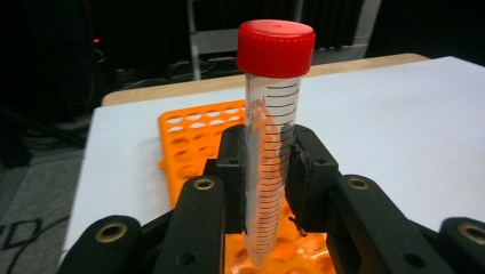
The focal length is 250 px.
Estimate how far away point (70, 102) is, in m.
1.255
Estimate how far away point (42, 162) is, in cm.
120.6
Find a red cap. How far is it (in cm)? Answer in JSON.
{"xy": [275, 41], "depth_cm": 5.9}
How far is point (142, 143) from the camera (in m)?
0.325
